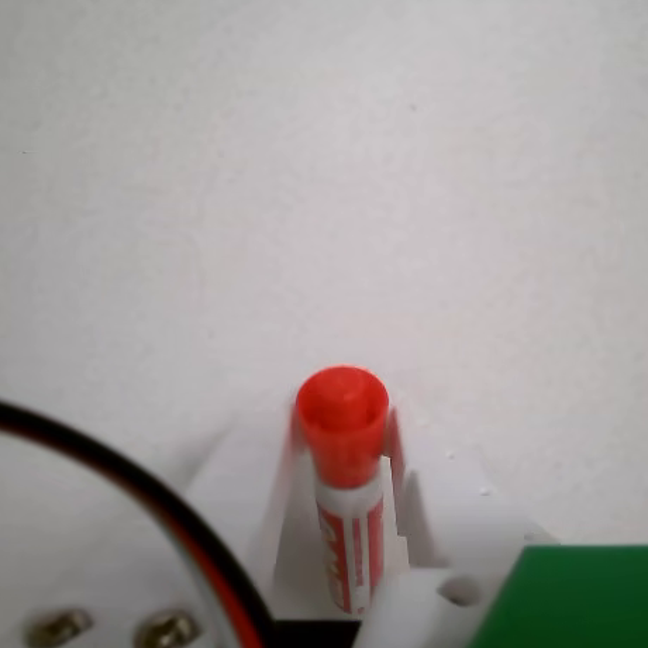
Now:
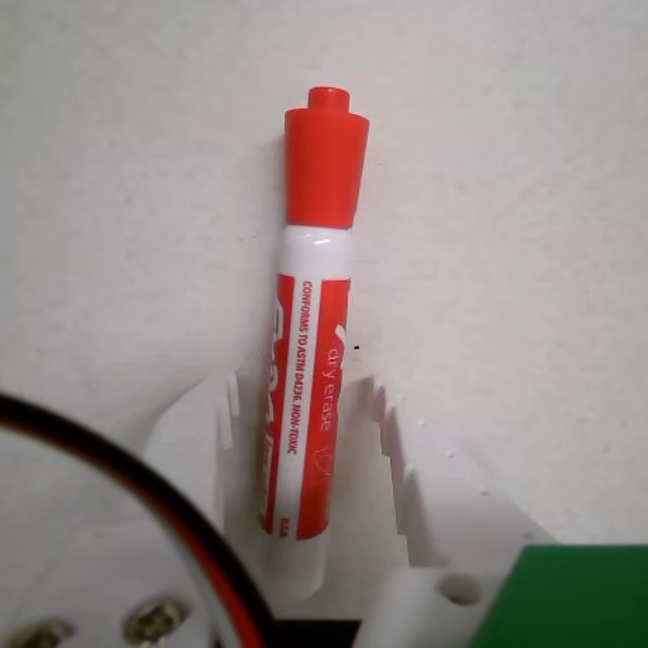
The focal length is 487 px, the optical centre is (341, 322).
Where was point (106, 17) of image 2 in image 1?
[192, 217]
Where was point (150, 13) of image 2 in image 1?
[221, 211]
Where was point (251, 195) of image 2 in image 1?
[298, 323]
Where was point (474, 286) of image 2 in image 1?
[467, 373]
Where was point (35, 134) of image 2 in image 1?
[147, 297]
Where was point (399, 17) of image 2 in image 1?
[391, 196]
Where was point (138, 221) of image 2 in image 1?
[220, 350]
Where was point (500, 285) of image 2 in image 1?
[487, 370]
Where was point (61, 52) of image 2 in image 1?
[162, 242]
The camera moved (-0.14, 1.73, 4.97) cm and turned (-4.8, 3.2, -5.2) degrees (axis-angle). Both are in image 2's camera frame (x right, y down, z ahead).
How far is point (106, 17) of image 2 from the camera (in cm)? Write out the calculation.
Same point in image 1: (192, 217)
Lens distortion: small
Corrected for the turn = (192, 217) rotated by (4.8, -3.2, 5.2) degrees = (170, 156)
Parallax in y = 156 − 17 = 139 px
Pixels from centre = 156 − 322 = -166 px
Depth = (focal length × move down − pixels from centre × move ahead) / parallax = (487 × 1.73 − (-166) × 4.97) / 139 = (842.51 − (-825.02)) / 139 = 1667.53 / 139 = 12.0 cm
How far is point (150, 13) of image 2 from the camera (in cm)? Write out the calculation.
Same point in image 1: (221, 211)
Lens distortion: small
Corrected for the turn = (221, 211) rotated by (4.8, -3.2, 5.2) degrees = (201, 153)
Parallax in y = 153 − 13 = 140 px
Pixels from centre = 153 − 322 = -169 px
Depth = (focal length × move down − pixels from centre × move ahead) / parallax = (487 × 1.73 − (-169) × 4.97) / 140 = (842.51 − (-839.93)) / 140 = 1682.44 / 140 = 12.0 cm
